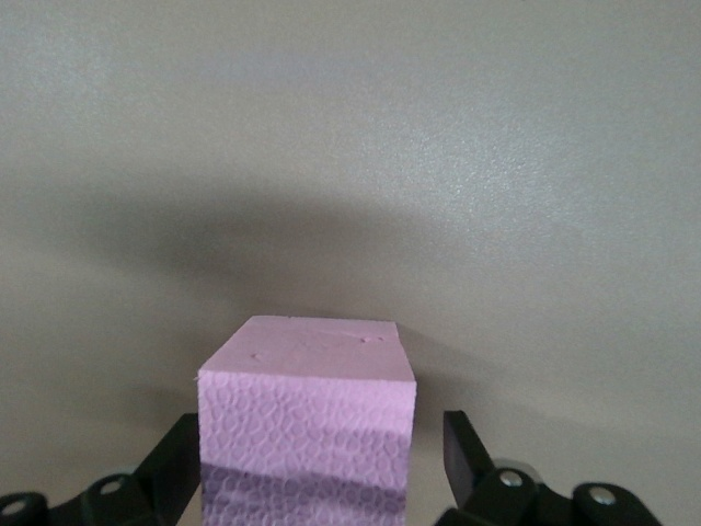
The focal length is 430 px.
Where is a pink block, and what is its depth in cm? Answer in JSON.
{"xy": [308, 397], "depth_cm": 10.9}
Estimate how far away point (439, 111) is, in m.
0.158
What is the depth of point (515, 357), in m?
0.171
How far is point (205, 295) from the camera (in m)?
0.171
